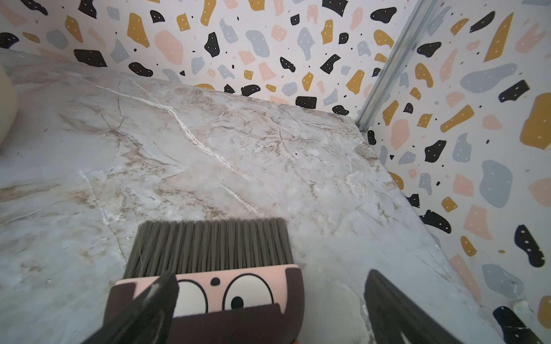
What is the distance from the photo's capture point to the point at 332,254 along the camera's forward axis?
218 millimetres

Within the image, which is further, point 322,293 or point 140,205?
point 140,205

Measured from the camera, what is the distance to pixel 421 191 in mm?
368

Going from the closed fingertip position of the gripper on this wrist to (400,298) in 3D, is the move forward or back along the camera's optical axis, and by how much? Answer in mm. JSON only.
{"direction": "back", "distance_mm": 23}

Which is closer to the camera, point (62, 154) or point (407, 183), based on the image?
point (62, 154)

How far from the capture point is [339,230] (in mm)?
245

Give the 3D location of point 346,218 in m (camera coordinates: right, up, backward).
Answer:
(0.102, -0.060, -0.261)

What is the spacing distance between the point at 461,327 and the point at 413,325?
0.218 meters

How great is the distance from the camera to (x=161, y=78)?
18.06 inches

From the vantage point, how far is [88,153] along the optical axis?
0.244m

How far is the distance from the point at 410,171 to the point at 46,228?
54.0 centimetres

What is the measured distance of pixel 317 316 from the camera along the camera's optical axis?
0.573 feet

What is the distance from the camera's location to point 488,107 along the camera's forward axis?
0.288 metres

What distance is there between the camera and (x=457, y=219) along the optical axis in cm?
30.5

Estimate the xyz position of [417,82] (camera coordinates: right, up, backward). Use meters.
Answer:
(0.307, 0.173, -0.407)

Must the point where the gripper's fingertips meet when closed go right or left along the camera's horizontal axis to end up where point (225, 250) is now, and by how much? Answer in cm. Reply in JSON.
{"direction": "left", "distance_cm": 4.4}

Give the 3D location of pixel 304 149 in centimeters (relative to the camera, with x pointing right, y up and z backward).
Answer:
(6.1, 3.6, -35.6)

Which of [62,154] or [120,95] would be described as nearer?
[62,154]

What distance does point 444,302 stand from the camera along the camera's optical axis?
207 mm

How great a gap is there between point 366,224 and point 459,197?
0.180 m

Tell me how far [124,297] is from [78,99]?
13.18 inches

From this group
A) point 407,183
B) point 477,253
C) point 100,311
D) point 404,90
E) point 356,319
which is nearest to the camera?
point 100,311

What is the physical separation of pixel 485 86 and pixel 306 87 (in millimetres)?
317

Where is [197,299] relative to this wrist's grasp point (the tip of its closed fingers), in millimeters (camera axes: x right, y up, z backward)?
(-58, -45, -59)

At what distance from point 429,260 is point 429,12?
0.449m

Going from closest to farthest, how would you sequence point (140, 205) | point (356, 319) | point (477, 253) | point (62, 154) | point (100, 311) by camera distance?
point (100, 311), point (356, 319), point (140, 205), point (62, 154), point (477, 253)

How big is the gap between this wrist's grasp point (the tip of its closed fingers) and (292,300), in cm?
9.2
